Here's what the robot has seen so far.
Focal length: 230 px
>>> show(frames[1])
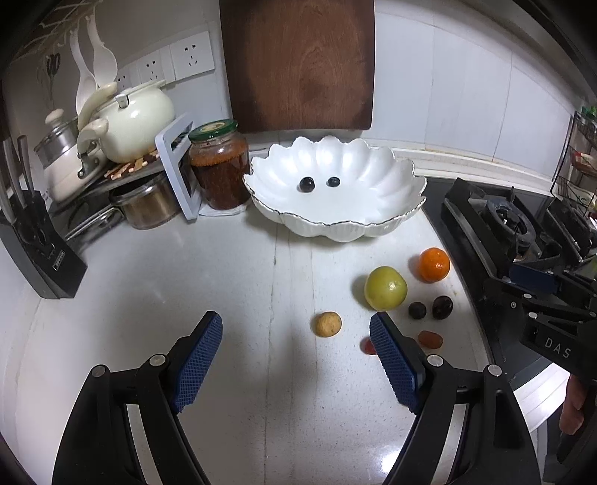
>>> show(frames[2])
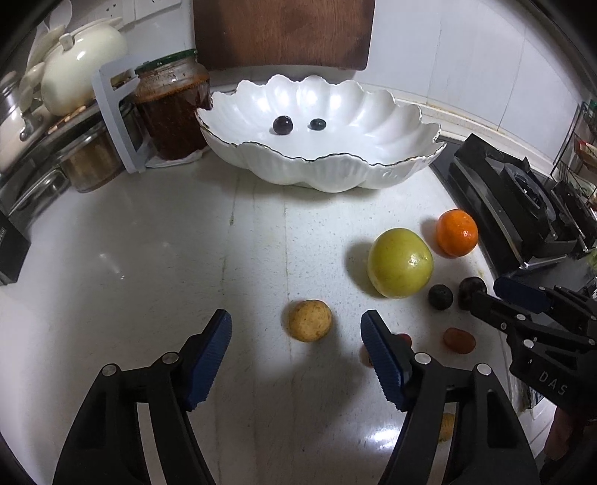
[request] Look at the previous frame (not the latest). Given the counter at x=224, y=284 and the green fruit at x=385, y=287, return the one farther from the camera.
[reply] The counter.
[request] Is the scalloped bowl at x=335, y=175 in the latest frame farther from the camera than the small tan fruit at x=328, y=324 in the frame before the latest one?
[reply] No.
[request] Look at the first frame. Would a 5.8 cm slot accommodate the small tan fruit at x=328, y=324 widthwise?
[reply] Yes.
